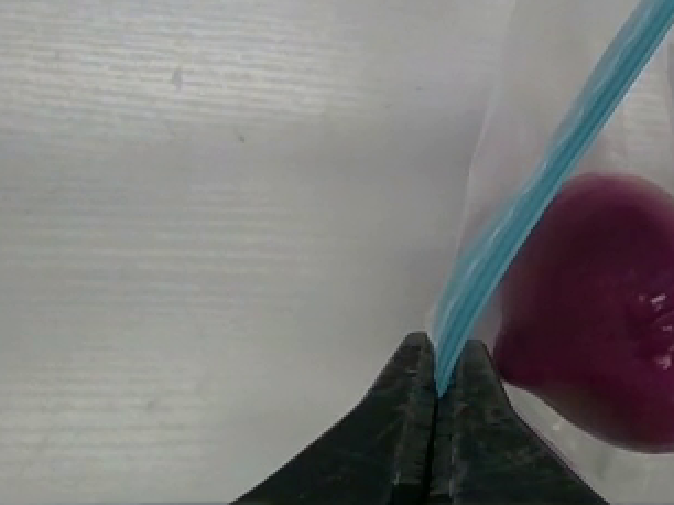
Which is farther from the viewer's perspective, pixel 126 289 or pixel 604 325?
pixel 126 289

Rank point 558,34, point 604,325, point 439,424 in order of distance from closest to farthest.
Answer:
point 439,424 < point 604,325 < point 558,34

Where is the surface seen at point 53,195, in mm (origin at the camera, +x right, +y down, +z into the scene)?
(-84, -17, 277)

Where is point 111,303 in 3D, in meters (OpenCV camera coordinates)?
(-0.069, 0.016, 0.281)

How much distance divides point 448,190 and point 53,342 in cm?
13.1

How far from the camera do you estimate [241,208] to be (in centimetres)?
27.6

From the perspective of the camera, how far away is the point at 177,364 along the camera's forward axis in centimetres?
28.4

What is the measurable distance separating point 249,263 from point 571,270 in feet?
0.370

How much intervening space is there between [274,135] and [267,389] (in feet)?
0.265

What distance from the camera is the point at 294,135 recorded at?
272 mm

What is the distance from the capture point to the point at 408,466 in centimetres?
8.9

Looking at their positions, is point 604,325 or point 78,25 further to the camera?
point 78,25

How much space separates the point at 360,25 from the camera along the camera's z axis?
26.6cm

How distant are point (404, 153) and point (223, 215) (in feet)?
0.194

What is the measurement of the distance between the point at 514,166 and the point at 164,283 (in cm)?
11.5

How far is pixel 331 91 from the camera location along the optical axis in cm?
27.0

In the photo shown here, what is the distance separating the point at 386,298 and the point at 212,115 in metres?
0.078

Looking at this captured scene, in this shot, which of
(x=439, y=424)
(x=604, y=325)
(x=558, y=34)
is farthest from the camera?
(x=558, y=34)

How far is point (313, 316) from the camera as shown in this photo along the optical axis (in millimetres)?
280

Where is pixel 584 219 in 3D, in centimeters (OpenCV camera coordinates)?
(6.1, -0.8, 20.6)

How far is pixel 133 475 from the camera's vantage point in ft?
0.950

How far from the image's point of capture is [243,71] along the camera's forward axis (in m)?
0.270

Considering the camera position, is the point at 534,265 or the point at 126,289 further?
the point at 126,289
